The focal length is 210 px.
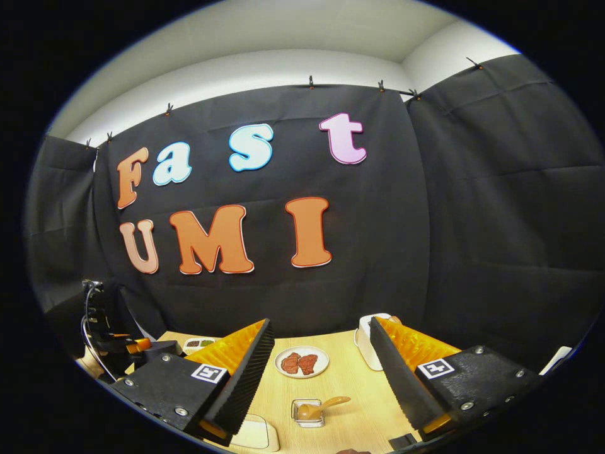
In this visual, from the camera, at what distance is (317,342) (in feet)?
2.399

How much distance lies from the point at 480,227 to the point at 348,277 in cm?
58.8

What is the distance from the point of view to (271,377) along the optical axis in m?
0.511

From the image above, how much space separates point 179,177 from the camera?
2.432 ft

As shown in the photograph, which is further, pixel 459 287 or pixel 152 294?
pixel 152 294

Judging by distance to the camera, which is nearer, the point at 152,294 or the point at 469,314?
the point at 469,314

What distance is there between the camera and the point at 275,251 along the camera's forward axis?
77.9 centimetres

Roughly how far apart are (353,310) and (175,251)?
2.789ft

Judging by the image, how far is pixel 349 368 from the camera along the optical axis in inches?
20.75

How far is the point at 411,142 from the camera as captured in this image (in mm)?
777

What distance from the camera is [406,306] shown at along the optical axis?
0.822 meters

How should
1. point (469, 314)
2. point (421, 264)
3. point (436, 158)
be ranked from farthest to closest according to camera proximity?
point (421, 264)
point (436, 158)
point (469, 314)

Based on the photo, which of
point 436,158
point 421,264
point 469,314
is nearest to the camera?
point 469,314

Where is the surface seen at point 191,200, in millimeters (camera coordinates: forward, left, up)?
(748, 464, 127)

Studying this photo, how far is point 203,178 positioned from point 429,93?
44.71 inches

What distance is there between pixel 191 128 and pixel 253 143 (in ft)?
1.125

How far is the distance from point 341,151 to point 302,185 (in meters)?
0.233

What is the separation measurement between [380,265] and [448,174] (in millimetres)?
537

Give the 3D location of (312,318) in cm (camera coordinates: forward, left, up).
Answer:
(80.8, -3.7, -45.1)

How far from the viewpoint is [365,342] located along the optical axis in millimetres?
546

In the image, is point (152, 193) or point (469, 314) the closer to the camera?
point (469, 314)

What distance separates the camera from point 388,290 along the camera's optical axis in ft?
2.670

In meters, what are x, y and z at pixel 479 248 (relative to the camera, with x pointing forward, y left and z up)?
(0.538, -0.657, -0.089)
